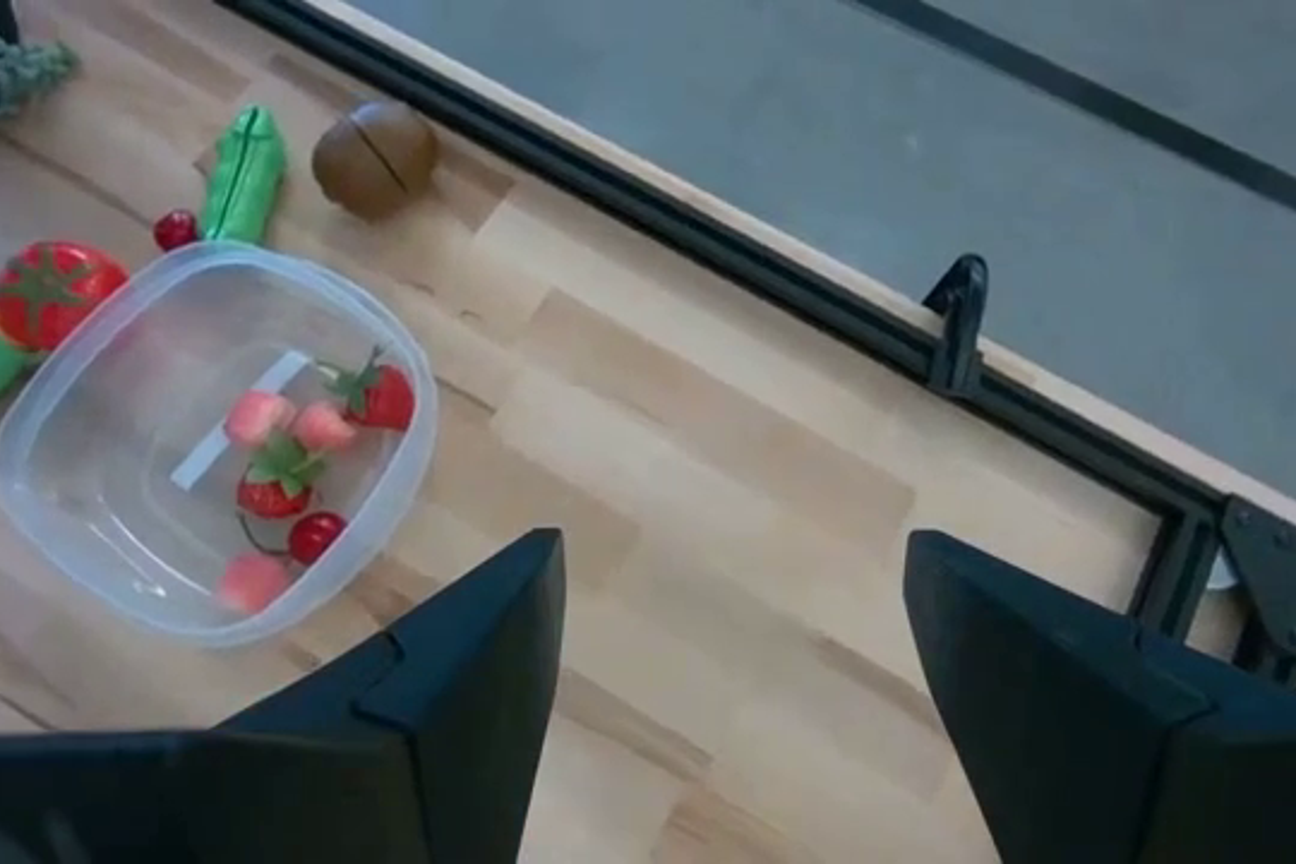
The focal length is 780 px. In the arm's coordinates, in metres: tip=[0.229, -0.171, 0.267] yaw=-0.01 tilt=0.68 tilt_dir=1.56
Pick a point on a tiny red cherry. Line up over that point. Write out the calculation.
Tiny red cherry: pixel (174, 229)
Where the gripper would land: (702, 655)
Gap right in the image ≈ -0.277 m
Gap up in the image ≈ 0.210 m
Image right, in the arm's axes = (cos(yaw), sin(yaw)) = (cos(-0.01), sin(-0.01)) = (1.000, -0.010)
Image up, in the arm's axes = (-sin(yaw), cos(yaw)) = (0.010, 1.000)
Move = gap right × image right + gap up × image up = -0.277 × (1.000, -0.010) + 0.210 × (0.010, 1.000) = (-0.275, 0.213) m
Goal = tip + move = (0.229, -0.171) + (-0.275, 0.213) = (-0.046, 0.042) m
Distance to move = √((-0.275)² + 0.213²) = 0.348 m
Lined up before moving (within 0.02 m)? 0.348 ≥ 0.02, so no
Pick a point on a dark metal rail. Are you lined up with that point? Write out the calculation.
Dark metal rail: pixel (951, 337)
Where the gripper would land: (702, 655)
Gap right in the image ≈ 0.125 m
Gap up in the image ≈ 0.154 m
Image right, in the arm's axes = (cos(yaw), sin(yaw)) = (cos(-0.01), sin(-0.01)) = (1.000, -0.010)
Image up, in the arm's axes = (-sin(yaw), cos(yaw)) = (0.010, 1.000)
Move = gap right × image right + gap up × image up = 0.125 × (1.000, -0.010) + 0.154 × (0.010, 1.000) = (0.127, 0.153) m
Goal = tip + move = (0.229, -0.171) + (0.127, 0.153) = (0.356, -0.018) m
Distance to move = √(0.127² + 0.153²) = 0.199 m
Lined up (within 0.02 m)? 0.199 ≥ 0.02, so no
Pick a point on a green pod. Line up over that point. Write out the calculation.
Green pod: pixel (246, 171)
Where the gripper would land: (702, 655)
Gap right in the image ≈ -0.242 m
Gap up in the image ≈ 0.242 m
Image right, in the arm's axes = (cos(yaw), sin(yaw)) = (cos(-0.01), sin(-0.01)) = (1.000, -0.010)
Image up, in the arm's axes = (-sin(yaw), cos(yaw)) = (0.010, 1.000)
Move = gap right × image right + gap up × image up = -0.242 × (1.000, -0.010) + 0.242 × (0.010, 1.000) = (-0.240, 0.244) m
Goal = tip + move = (0.229, -0.171) + (-0.240, 0.244) = (-0.011, 0.073) m
Distance to move = √((-0.240)² + 0.244²) = 0.342 m
Lined up before moving (within 0.02 m)? 0.342 ≥ 0.02, so no
